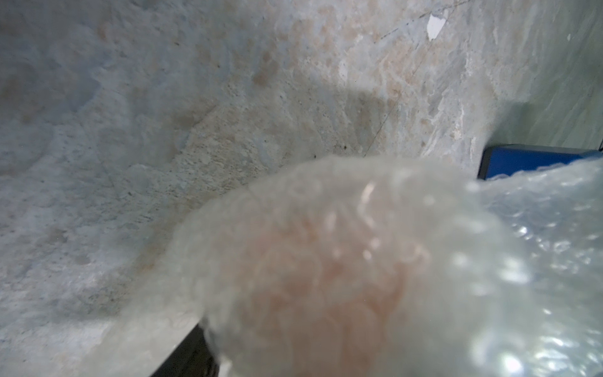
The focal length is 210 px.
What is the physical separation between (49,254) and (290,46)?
14.6 centimetres

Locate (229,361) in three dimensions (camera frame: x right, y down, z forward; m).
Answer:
(-0.030, 0.067, 0.086)

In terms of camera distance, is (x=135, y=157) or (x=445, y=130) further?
(x=445, y=130)

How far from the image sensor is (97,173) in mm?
91

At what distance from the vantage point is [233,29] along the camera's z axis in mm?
102

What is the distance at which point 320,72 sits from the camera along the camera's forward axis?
127 millimetres

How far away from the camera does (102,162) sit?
91 millimetres

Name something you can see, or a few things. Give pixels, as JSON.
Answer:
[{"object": "salmon-orange mug", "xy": [325, 287]}]

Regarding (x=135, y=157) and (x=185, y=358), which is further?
(x=135, y=157)

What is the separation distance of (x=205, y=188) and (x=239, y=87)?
0.174ft

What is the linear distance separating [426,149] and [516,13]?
0.146 m

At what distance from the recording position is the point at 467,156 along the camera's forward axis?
0.220m

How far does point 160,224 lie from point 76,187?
1.40 inches

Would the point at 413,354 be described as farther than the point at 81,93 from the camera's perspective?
Yes

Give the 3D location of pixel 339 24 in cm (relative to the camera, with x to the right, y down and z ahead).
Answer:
(2.2, -9.0, 12.5)

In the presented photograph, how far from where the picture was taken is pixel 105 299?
0.104m

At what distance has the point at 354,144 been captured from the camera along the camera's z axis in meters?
0.152

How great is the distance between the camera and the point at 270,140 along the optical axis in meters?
0.124
